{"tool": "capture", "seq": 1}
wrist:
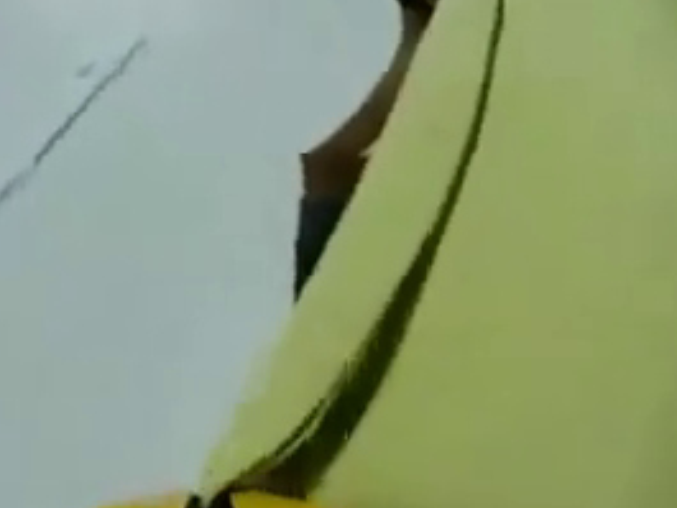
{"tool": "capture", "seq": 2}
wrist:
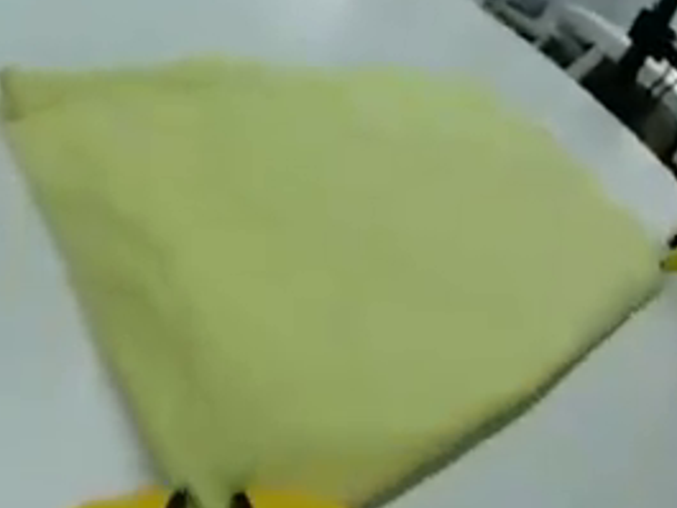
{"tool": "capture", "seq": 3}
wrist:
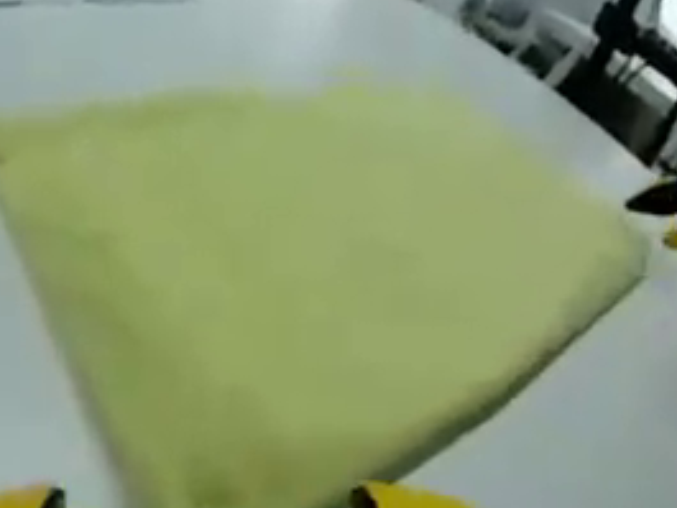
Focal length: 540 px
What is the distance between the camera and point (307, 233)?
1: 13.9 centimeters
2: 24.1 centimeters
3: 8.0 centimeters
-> 2
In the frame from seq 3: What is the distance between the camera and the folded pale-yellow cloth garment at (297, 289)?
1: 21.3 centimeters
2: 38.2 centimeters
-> 1
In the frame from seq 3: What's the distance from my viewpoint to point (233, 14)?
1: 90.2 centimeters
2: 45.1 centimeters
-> 2
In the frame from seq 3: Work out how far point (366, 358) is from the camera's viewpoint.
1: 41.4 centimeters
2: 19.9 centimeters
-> 2
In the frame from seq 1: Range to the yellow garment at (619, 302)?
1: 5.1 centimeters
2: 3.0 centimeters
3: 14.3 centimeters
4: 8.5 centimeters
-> 3
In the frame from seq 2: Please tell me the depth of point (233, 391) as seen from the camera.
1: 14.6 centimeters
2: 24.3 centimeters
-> 1
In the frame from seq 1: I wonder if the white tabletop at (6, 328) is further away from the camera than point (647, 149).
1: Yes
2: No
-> 1
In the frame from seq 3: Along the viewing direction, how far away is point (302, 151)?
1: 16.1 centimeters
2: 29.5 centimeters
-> 2
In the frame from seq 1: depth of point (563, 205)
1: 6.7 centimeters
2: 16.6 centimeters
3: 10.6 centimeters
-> 2
